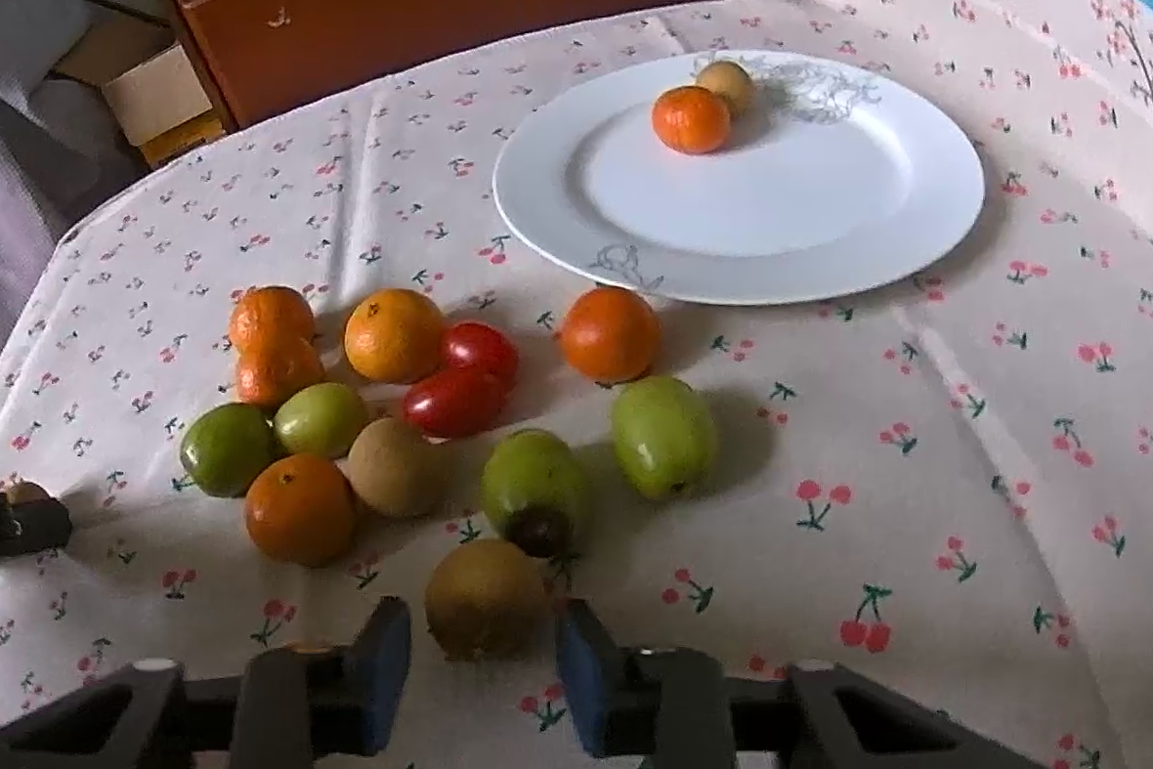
In reality, the tangerine at (302, 518) is 0.03 m wide.
The real-world distance between the white plate at (850, 182) and the tangerine at (302, 518) is approximately 0.23 m.
The tangerine at (302, 518) has a depth from the camera of 0.19 m.
The estimated depth of the white plate from the camera is 0.25 m.
